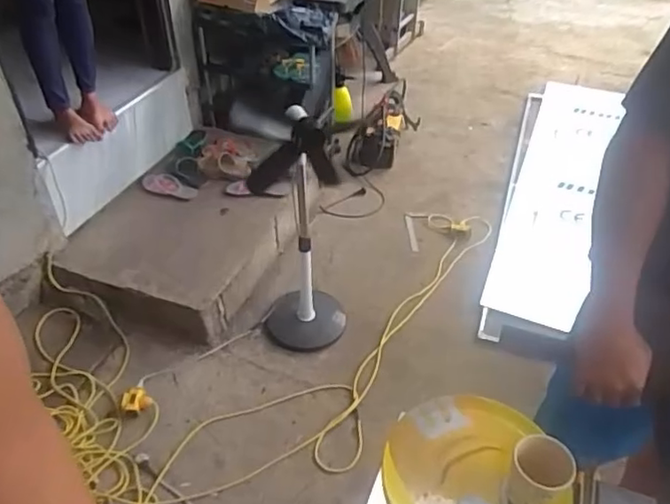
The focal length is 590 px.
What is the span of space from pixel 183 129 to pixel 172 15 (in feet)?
1.76

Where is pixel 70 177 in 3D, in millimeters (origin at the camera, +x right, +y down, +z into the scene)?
(-967, -271, 2143)

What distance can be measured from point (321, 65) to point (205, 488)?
1.77 meters

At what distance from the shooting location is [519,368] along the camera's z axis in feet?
6.10

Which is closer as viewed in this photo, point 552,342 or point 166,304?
point 552,342

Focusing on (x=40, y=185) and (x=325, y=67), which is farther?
(x=325, y=67)

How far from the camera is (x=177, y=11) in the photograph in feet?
7.95

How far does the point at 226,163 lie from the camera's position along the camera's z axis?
8.432ft

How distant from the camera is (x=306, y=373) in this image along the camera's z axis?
6.275 ft

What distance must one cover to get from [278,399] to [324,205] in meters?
1.07

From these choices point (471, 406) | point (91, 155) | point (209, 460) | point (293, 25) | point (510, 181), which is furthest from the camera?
point (510, 181)

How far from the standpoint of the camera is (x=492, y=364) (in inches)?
74.97

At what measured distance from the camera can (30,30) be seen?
6.601 ft

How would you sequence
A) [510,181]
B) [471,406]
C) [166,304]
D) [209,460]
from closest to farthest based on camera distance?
1. [471,406]
2. [209,460]
3. [166,304]
4. [510,181]

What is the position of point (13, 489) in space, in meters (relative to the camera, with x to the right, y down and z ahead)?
(-0.157, 0.116, 0.291)

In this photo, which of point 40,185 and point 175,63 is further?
point 175,63

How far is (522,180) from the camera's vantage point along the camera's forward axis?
2742mm

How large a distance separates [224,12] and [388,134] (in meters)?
0.92

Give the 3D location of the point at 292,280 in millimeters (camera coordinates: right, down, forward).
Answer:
(-159, 108, 2237)

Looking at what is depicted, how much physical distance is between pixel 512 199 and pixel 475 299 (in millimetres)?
715

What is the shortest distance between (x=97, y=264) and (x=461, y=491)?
171.2 cm

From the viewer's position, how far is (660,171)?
2.541 ft

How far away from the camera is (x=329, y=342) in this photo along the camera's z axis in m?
2.07
